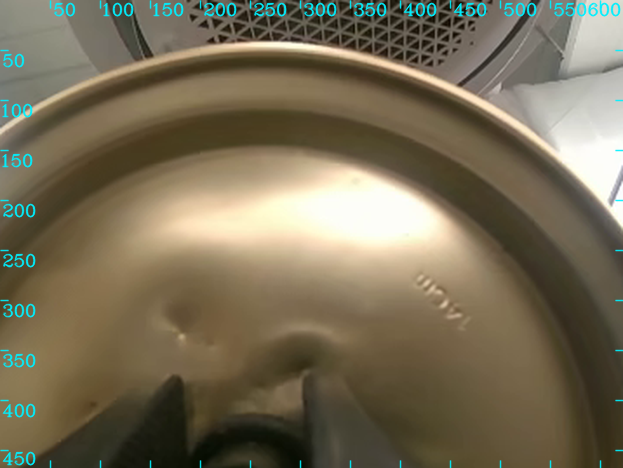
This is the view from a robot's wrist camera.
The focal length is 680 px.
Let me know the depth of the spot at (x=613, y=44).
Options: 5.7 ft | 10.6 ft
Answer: 5.7 ft
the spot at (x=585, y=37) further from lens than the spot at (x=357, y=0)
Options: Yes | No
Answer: Yes
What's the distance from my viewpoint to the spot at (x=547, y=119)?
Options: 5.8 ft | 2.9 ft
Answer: 5.8 ft
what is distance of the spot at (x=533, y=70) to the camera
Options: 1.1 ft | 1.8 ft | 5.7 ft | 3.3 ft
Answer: 5.7 ft
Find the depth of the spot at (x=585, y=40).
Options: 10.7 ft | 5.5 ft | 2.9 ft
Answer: 5.5 ft
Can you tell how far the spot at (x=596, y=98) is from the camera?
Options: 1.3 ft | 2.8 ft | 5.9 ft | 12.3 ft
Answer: 5.9 ft
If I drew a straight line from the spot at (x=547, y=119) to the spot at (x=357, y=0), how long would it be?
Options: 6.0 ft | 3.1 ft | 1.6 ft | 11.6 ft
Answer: 3.1 ft
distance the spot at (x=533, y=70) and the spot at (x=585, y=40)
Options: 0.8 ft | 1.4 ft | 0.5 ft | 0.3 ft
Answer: 0.5 ft
